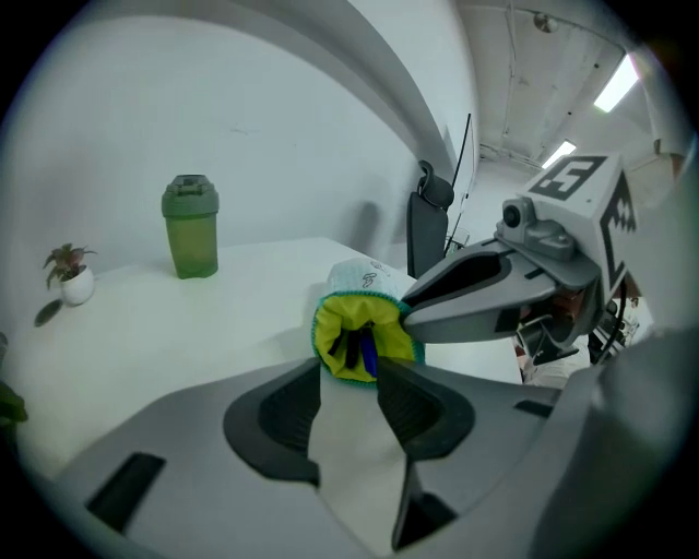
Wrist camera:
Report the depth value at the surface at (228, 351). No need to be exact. About 132mm.
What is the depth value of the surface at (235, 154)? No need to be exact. About 308mm.
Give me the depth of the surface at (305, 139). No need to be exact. About 420mm.
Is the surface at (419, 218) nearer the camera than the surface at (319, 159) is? No.
